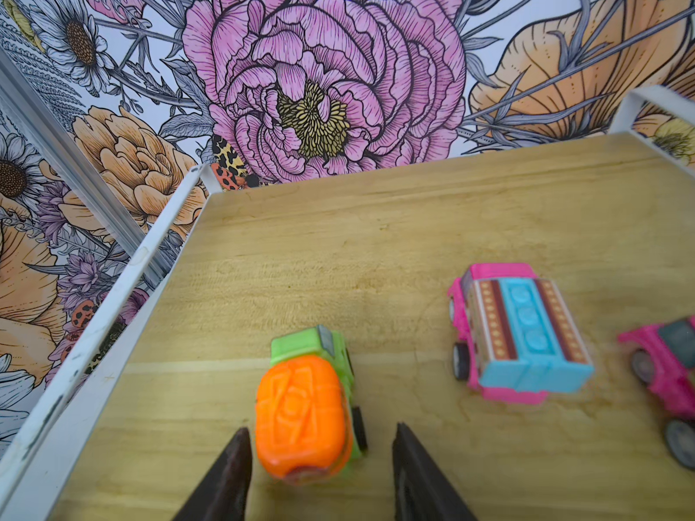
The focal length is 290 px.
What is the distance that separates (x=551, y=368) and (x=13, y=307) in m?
0.726

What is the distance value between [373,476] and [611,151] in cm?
22.0

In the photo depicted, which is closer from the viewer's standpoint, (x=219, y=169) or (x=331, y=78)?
(x=331, y=78)

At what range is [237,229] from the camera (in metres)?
0.192

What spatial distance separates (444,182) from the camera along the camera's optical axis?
196 millimetres

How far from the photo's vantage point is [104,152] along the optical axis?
0.507m

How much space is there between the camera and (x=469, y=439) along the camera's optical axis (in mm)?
98

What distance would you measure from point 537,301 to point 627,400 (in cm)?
4.8

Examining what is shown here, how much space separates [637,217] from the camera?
0.156m

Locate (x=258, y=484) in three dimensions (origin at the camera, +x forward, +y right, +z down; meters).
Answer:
(0.094, -0.031, 0.072)

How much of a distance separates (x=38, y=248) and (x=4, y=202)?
0.273 ft

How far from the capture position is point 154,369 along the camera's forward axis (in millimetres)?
128

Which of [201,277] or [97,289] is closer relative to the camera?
[201,277]

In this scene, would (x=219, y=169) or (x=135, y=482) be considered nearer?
(x=135, y=482)

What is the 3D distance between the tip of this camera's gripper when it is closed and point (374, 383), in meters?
0.031

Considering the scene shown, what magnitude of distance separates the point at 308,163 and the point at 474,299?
0.378m

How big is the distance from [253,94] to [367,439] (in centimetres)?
40.7

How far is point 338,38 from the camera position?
1.066 ft

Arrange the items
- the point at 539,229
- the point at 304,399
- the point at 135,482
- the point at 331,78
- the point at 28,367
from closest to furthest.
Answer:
the point at 304,399, the point at 135,482, the point at 539,229, the point at 331,78, the point at 28,367

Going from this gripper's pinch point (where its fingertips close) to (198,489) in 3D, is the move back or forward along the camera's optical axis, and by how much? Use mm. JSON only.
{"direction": "back", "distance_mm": 29}

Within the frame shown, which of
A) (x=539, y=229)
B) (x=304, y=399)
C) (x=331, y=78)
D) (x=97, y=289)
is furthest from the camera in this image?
(x=97, y=289)

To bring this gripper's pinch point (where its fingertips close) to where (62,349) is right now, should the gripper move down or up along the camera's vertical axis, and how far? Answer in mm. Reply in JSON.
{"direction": "down", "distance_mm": 108}

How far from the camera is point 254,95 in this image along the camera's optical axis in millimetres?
383

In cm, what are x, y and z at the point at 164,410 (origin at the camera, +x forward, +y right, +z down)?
(11.5, -7.8, 6.0)

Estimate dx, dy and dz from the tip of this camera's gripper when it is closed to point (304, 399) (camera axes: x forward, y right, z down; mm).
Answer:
(-15, -3, -20)

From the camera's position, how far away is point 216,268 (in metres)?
0.169

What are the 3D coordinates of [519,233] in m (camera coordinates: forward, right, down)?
(0.158, 0.087, -0.012)
